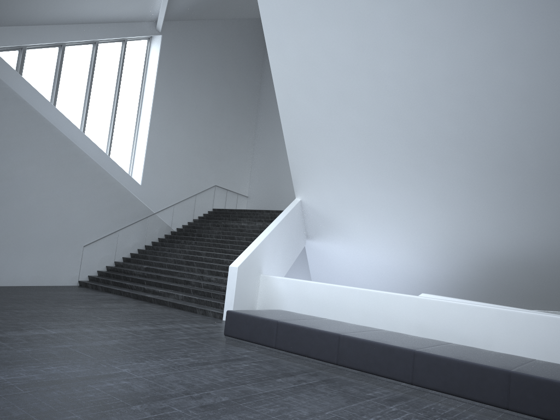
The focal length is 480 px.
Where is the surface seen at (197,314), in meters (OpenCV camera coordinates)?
(-2.01, 2.54, 11.84)

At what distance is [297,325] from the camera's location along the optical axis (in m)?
7.47

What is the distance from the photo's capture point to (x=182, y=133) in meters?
20.2

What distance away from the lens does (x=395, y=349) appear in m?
6.43

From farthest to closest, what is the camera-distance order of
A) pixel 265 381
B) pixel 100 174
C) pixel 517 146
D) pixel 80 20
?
pixel 100 174 > pixel 80 20 > pixel 517 146 > pixel 265 381

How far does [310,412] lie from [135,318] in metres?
6.00

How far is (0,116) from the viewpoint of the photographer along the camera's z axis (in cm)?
1278

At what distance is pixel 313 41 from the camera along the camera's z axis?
11.5 metres

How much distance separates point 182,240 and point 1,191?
666 centimetres

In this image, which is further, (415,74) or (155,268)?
(155,268)

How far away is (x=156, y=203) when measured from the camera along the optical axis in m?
18.9

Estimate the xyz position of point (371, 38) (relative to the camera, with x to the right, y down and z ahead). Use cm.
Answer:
(195, -367, 1039)

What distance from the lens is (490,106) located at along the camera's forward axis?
31.6 ft

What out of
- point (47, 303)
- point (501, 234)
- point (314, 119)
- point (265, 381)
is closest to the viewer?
point (265, 381)

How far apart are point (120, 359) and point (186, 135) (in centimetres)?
1510

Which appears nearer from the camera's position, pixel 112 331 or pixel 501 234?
pixel 112 331

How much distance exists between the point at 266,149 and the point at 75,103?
37.6 feet

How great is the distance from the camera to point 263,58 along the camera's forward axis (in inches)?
1050

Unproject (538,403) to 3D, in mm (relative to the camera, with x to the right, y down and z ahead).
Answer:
(2839, 2125, 5317)

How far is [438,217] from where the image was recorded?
12899mm

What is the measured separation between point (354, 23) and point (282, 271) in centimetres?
789

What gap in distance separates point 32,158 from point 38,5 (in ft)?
13.4

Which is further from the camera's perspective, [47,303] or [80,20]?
[80,20]
